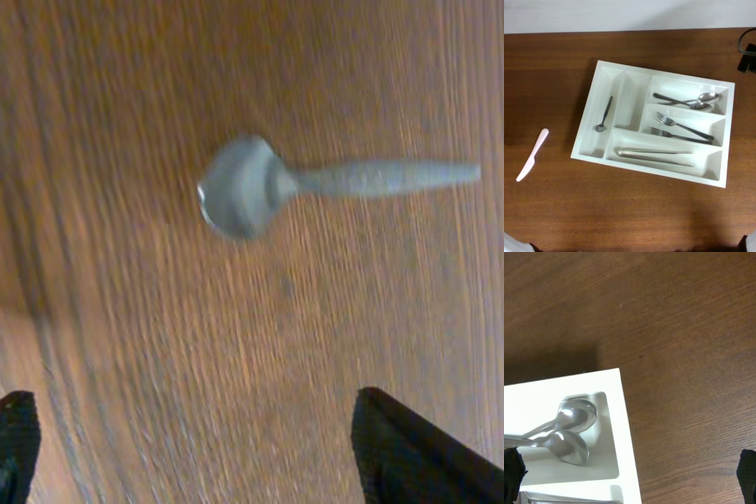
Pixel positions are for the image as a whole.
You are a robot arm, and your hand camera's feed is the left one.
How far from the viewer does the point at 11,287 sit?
0.106 meters

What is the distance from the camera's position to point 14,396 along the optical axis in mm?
83

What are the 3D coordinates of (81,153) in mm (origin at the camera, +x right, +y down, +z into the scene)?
(-43, -25, 111)

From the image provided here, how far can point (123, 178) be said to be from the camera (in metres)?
0.118

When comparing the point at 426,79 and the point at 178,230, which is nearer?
the point at 178,230

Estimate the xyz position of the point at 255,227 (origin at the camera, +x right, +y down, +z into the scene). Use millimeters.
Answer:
(1, -7, 128)

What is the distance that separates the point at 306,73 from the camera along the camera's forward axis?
0.144 meters

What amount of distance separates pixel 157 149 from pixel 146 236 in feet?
0.078

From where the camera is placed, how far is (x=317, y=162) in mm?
150

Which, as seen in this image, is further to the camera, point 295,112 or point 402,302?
point 402,302

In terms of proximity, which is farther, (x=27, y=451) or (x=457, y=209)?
(x=457, y=209)

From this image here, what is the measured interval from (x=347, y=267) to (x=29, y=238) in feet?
0.341

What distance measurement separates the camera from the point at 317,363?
0.161m

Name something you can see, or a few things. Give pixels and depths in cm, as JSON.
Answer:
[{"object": "loose spoon", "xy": [311, 182], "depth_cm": 14.8}]

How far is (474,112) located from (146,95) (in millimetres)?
132

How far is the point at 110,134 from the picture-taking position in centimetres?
11.4

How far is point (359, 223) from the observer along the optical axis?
0.533ft

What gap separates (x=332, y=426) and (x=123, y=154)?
121 mm
